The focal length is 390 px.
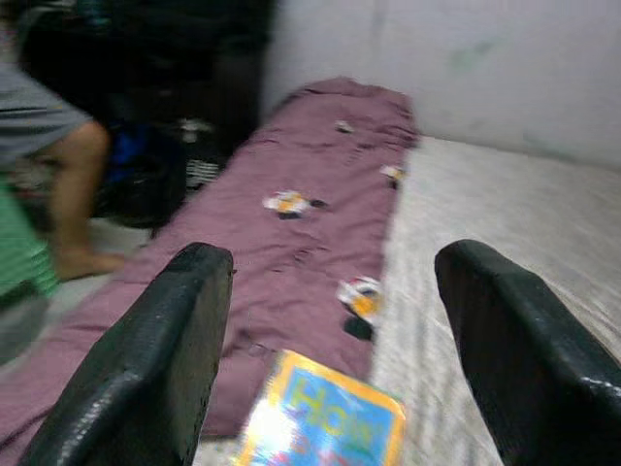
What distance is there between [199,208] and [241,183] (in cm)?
13.1

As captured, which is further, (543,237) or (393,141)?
(393,141)

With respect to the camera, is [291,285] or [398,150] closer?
[291,285]

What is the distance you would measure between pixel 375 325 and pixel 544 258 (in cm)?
45.0

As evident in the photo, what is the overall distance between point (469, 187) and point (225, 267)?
42.71 inches

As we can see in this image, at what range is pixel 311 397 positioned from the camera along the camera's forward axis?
0.461 metres

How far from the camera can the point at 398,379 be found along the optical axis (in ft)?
1.785

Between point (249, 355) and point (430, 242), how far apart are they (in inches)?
19.60

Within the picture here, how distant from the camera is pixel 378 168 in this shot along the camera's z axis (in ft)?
3.406

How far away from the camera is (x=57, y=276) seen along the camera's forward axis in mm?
1105

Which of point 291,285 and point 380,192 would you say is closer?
point 291,285

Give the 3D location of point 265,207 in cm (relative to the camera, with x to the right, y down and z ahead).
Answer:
(-9.7, -4.9, 85.2)

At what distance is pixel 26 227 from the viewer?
998 millimetres

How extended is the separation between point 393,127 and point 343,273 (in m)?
0.709

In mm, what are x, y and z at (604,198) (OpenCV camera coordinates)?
(822, -89, 1107)

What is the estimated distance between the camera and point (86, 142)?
3.140ft

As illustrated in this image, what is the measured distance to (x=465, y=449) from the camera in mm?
471

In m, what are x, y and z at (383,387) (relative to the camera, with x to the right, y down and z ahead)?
(0.098, 0.212, 0.531)

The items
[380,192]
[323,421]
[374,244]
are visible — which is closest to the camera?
[323,421]

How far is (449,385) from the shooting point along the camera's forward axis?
0.542 meters

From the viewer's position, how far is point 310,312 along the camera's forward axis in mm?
599

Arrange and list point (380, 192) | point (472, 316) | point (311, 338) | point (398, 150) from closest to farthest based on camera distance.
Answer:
1. point (472, 316)
2. point (311, 338)
3. point (380, 192)
4. point (398, 150)

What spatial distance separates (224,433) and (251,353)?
0.090 meters
